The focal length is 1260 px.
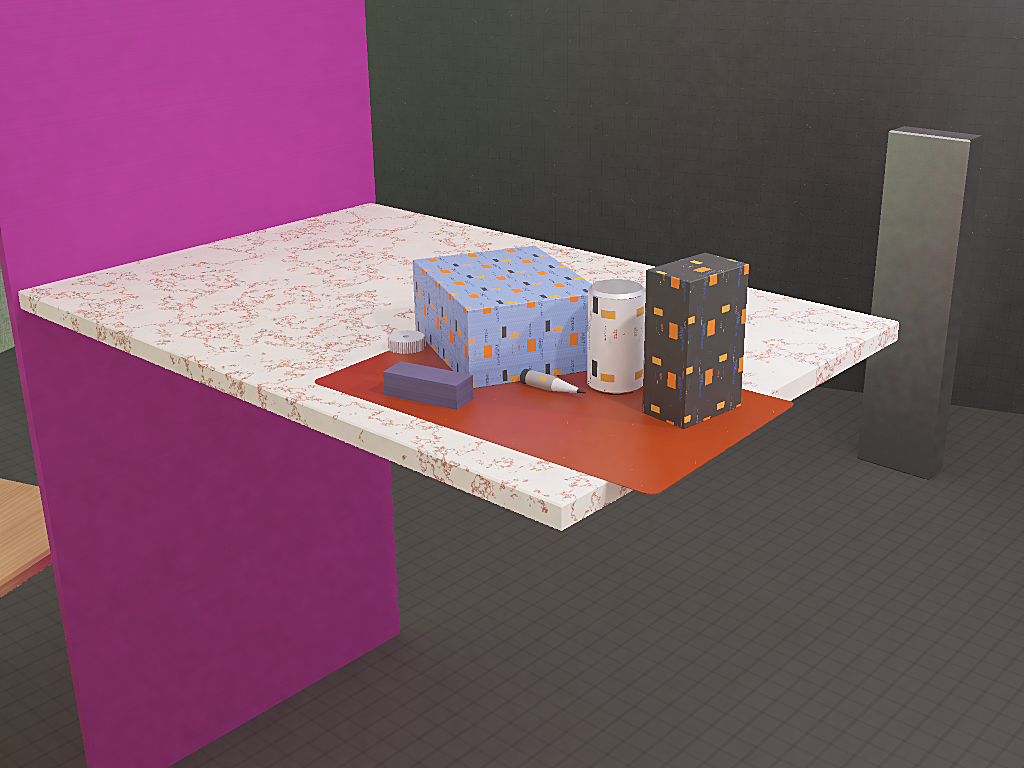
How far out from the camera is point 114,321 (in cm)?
172.3

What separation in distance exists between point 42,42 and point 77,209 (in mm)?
247

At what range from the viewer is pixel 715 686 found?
2.504m

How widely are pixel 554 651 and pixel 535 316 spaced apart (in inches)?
51.97

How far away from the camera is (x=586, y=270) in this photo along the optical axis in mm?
1914

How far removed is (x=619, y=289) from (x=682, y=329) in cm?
12.6

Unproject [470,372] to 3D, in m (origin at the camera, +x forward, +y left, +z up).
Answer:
(1.466, 0.048, 0.013)

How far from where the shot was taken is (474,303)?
4.787 ft

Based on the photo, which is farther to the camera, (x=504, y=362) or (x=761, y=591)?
(x=761, y=591)

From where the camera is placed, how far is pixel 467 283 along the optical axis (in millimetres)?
1531

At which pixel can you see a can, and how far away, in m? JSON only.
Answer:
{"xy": [616, 336], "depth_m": 1.419}

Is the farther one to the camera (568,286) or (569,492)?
(568,286)

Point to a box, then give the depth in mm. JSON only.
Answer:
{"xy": [694, 338], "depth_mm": 1326}

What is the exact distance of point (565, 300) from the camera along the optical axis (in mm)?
1477

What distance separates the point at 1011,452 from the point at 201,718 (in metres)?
2.318

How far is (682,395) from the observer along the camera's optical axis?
4.416 ft

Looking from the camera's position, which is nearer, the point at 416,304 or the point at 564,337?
the point at 564,337

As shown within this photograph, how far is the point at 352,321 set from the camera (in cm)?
170.9

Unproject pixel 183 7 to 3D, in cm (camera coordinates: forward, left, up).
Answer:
(194.8, 50.9, 58.4)
